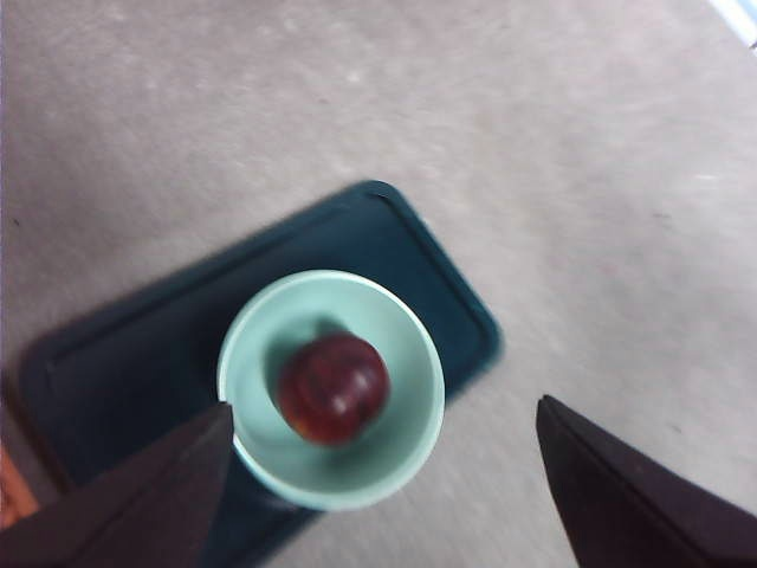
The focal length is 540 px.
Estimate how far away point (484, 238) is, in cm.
42.6
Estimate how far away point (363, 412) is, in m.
0.30
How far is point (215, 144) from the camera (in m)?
0.38
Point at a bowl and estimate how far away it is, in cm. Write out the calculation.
Location: (263, 428)
Edges: (297, 274), (368, 504)
Span in the image = √((368 - 297)² + (504 - 274)²) = 241 px
True span ≈ 12.8 cm
Distance from the camera = focal length × true span / span in the image = 540 × 12.8 / 241 = 28.7 cm
